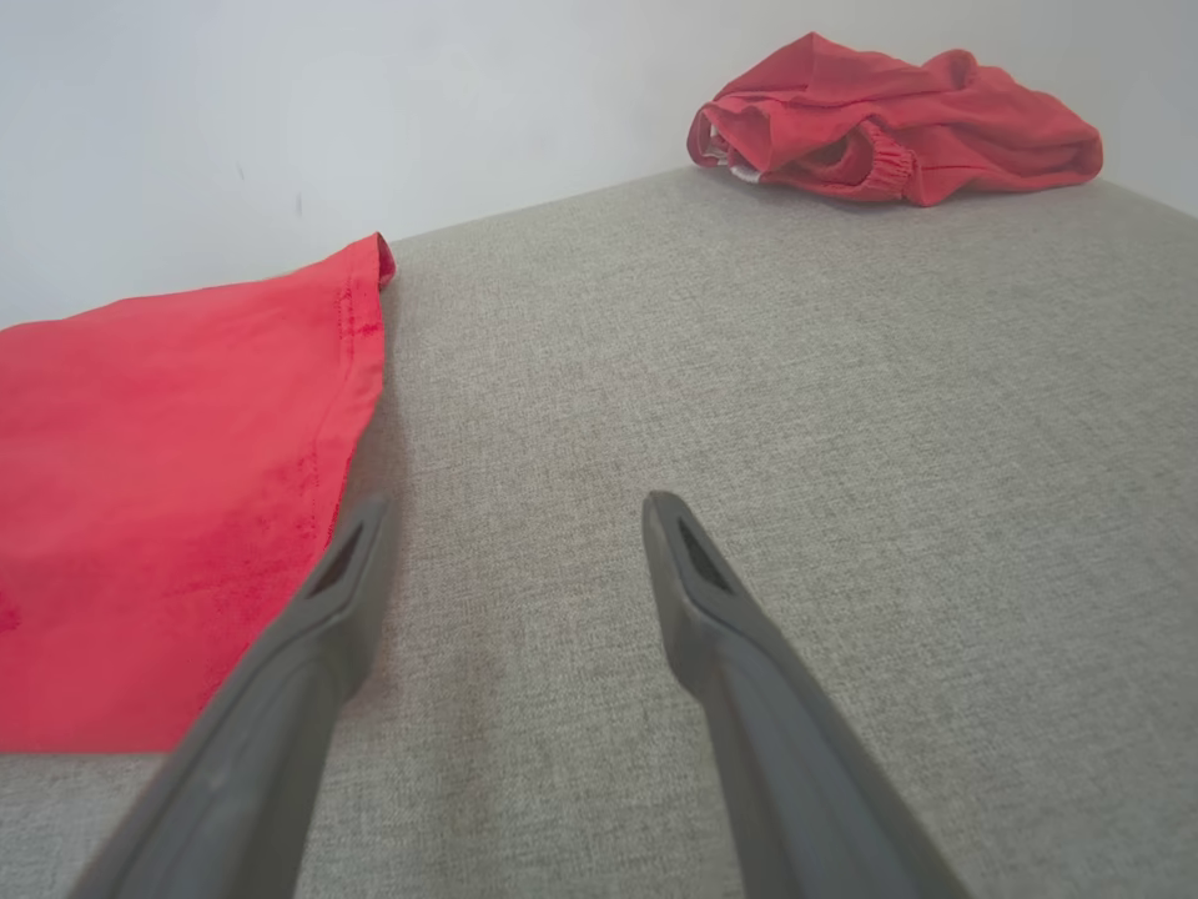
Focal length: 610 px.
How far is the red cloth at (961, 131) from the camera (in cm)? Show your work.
Physical size ≈ 18.5 cm
Edges: (709, 102), (1100, 147)
Size in the image = √((1100 − 709)² + (147 − 102)²) = 394 px
Depth = focal length × physical size ÷ size in the image = 610 × 18.5 ÷ 394 = 28.6 cm
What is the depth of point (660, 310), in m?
0.244
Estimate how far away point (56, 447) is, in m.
0.216
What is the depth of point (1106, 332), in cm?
19.8
